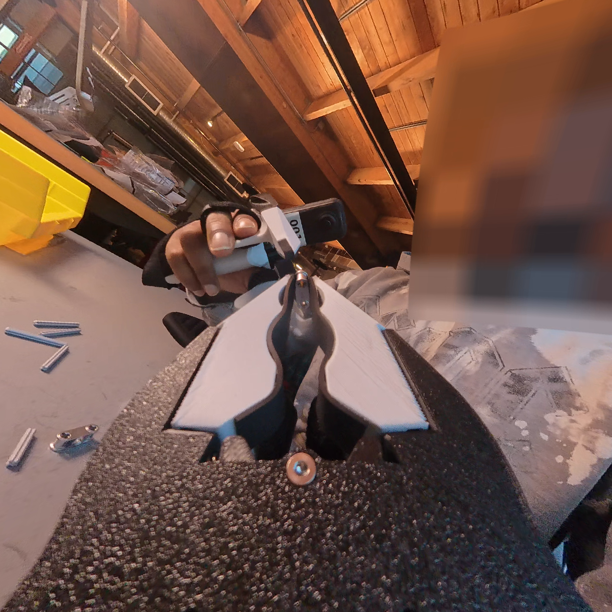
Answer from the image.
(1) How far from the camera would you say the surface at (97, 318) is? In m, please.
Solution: 0.307
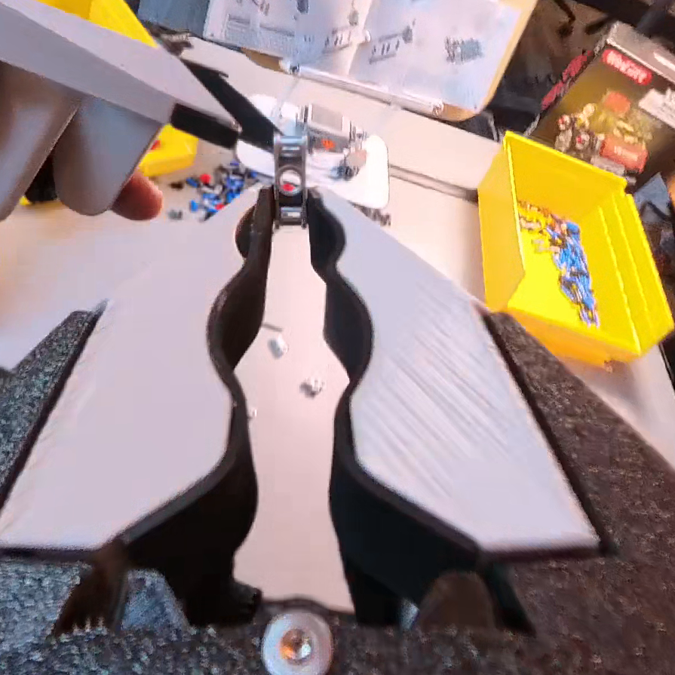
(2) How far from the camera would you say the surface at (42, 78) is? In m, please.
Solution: 0.134
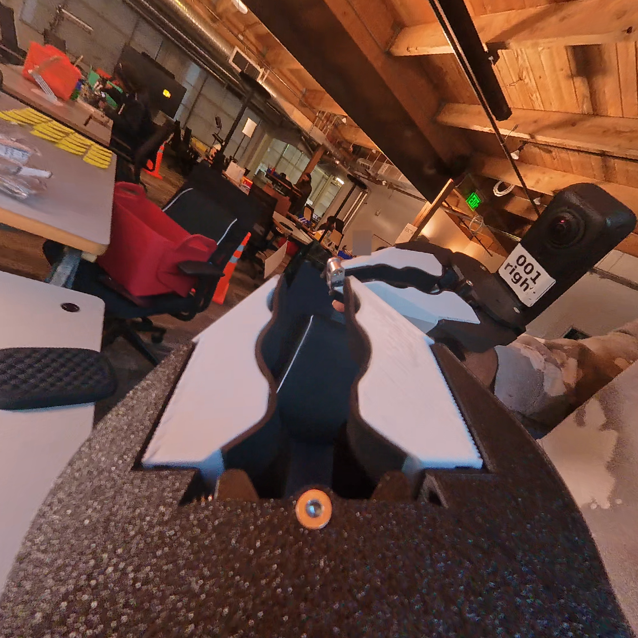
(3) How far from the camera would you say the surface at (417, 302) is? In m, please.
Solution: 0.180
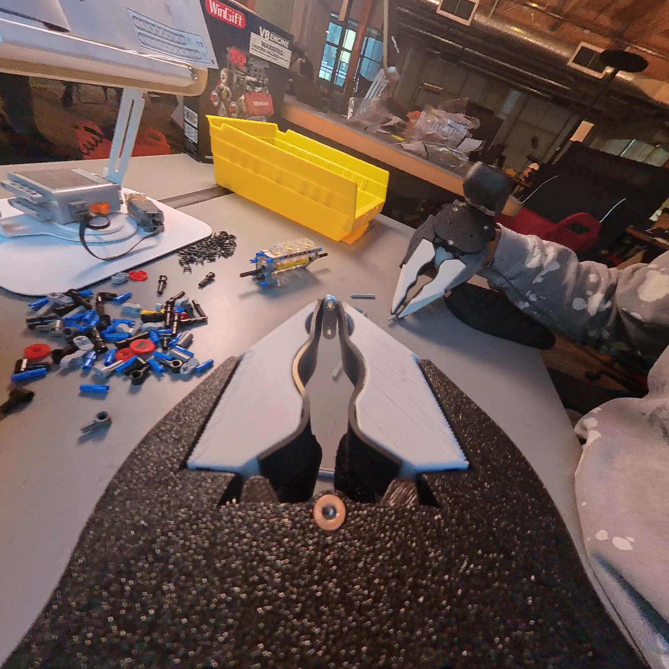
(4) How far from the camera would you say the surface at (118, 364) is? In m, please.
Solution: 0.203
